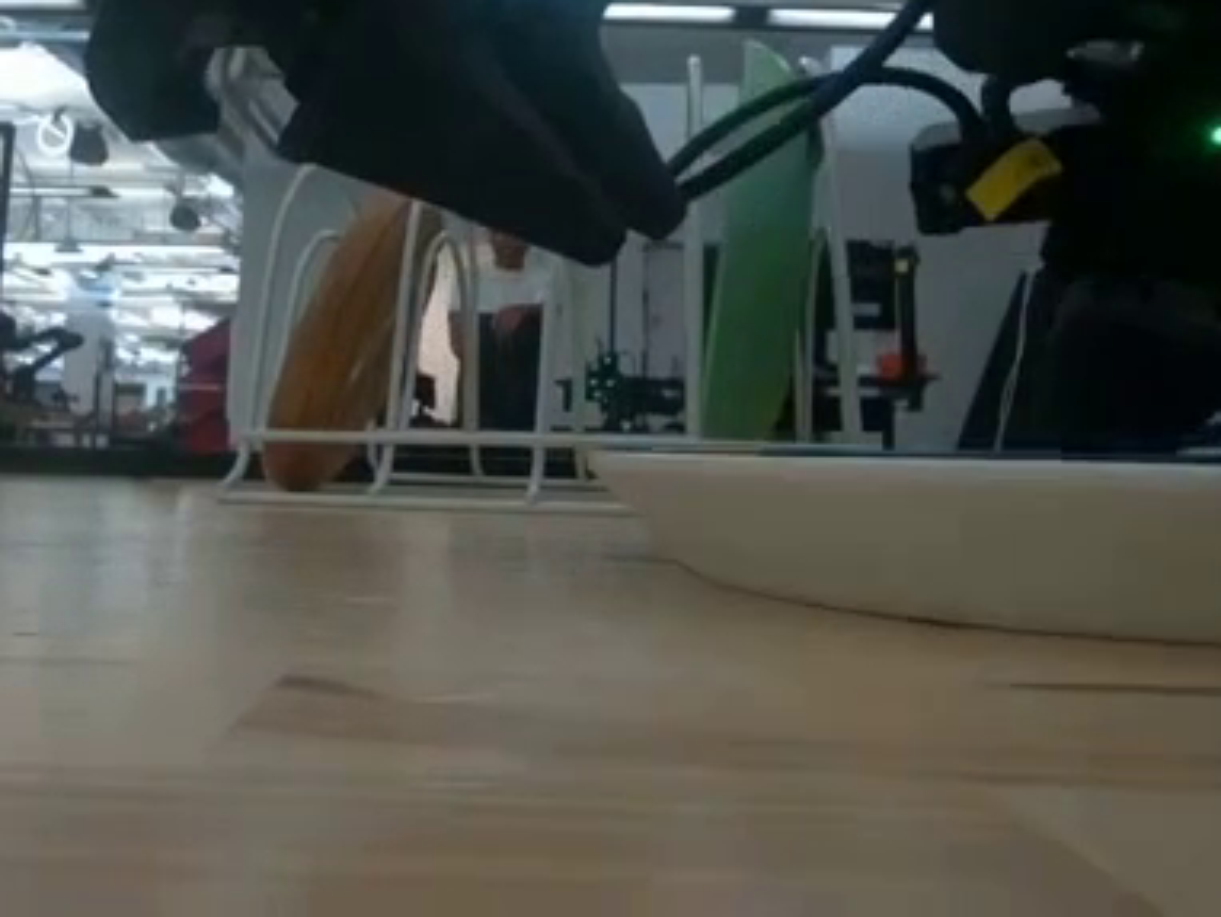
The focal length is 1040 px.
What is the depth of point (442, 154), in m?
0.248
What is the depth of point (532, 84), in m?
0.289
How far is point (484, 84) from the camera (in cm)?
23.5
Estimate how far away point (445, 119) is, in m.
0.245
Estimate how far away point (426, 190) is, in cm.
25.0
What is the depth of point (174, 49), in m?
0.197
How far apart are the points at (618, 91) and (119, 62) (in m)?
0.132
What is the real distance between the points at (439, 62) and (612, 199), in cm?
6.9
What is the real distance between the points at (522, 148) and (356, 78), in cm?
4.0
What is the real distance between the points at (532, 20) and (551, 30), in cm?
0.7
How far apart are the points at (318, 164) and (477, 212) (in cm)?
4.0
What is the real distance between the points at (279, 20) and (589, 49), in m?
0.094
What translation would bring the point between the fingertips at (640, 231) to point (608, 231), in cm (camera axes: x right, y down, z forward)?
-1.0, 0.2, -1.9
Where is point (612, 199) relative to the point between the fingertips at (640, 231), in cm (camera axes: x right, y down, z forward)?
-0.5, -1.1, 2.1
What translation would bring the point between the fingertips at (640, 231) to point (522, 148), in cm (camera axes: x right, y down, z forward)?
-3.0, -1.7, -2.2
